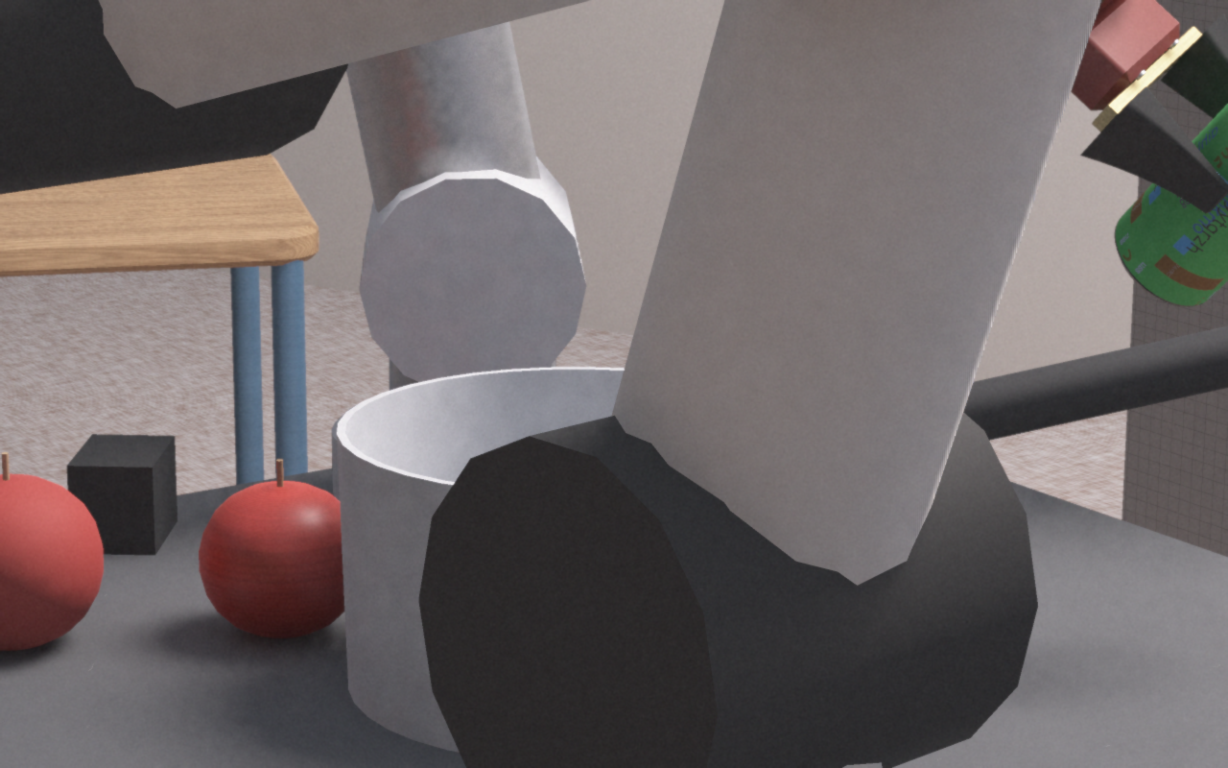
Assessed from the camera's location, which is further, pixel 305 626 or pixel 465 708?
pixel 305 626

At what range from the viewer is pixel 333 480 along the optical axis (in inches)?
51.72

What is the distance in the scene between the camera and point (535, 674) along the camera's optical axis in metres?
0.696

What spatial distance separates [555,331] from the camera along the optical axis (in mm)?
1261

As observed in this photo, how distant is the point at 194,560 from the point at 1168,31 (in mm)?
473

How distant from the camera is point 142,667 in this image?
1.116m

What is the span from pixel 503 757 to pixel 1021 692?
42.3cm

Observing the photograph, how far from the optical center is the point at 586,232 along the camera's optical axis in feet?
13.729

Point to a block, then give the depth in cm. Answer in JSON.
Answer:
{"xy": [128, 490], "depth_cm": 123.9}

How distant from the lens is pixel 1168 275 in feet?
4.354

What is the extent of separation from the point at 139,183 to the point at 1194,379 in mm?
1803

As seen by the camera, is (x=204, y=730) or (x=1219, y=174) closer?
(x=204, y=730)

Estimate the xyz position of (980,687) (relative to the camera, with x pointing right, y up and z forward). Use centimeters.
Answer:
(8.6, -7.2, 72.2)

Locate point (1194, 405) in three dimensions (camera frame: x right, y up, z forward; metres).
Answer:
(0.449, -0.017, 2.365)

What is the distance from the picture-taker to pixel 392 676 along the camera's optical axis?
104.8cm

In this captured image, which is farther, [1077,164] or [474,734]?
[1077,164]

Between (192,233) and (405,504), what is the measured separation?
157.3 cm

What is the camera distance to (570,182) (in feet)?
13.720
